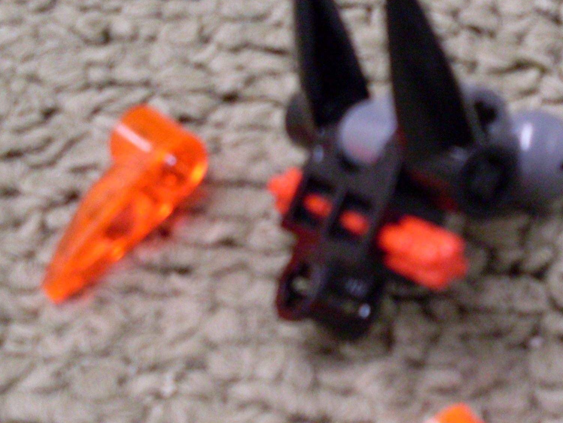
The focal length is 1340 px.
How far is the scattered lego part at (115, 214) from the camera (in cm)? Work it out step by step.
Edges: (174, 120), (53, 301)
Actual span: about 2.4 cm
Span in the image = sqrt((174 - 53)^2 + (301 - 120)^2) = 218 px
Depth = focal length * actual span / span in the image = 1340 * 2.4 / 218 = 14.8 cm
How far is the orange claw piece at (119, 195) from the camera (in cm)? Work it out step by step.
Edges: (177, 122), (57, 302)
Actual span: about 2.4 cm
Span in the image = sqrt((177 - 57)^2 + (302 - 122)^2) = 216 px
Depth = focal length * actual span / span in the image = 1340 * 2.4 / 216 = 14.9 cm
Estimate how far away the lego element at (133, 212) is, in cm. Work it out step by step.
Edges: (152, 107), (54, 301)
Actual span: about 2.4 cm
Span in the image = sqrt((152 - 54)^2 + (301 - 107)^2) = 217 px
Depth = focal length * actual span / span in the image = 1340 * 2.4 / 217 = 14.8 cm
